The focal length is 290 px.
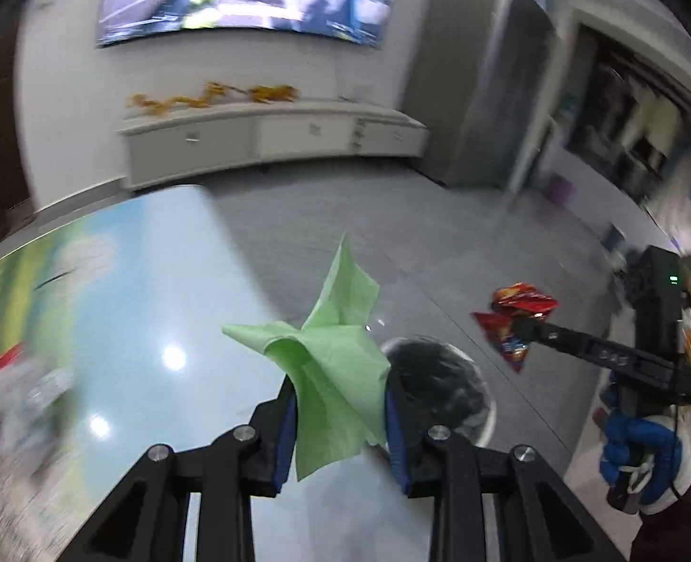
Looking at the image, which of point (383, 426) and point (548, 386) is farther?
point (548, 386)

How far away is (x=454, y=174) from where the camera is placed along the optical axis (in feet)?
6.125

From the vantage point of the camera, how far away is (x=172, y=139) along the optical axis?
971mm

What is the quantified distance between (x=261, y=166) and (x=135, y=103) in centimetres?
84.2

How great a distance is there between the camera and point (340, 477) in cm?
15.8

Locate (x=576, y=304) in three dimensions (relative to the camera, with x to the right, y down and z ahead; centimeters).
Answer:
(132.2, 10.7, 127.6)

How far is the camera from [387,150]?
1708 millimetres

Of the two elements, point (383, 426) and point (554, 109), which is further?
point (554, 109)

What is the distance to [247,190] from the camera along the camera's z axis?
1.318 m

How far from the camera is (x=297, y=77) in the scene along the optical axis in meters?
1.361

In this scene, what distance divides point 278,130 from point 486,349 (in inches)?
51.81

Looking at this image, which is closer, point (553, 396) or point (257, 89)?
point (553, 396)

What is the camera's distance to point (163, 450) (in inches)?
2.40

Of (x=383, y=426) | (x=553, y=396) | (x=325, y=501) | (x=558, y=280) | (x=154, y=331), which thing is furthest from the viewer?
(x=558, y=280)

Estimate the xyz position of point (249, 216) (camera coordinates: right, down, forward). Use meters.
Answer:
(-0.399, -0.273, 1.160)

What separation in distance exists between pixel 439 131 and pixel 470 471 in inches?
82.31

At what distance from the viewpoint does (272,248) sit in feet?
3.407

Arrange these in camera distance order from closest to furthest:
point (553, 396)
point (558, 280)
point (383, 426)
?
point (383, 426) < point (553, 396) < point (558, 280)

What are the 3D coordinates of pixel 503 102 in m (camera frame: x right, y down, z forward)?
(1.144, -1.323, 1.608)

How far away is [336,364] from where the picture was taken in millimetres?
110

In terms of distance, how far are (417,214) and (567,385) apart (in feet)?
3.587

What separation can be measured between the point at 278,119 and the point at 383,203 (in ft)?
2.259

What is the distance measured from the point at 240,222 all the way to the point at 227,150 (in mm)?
393
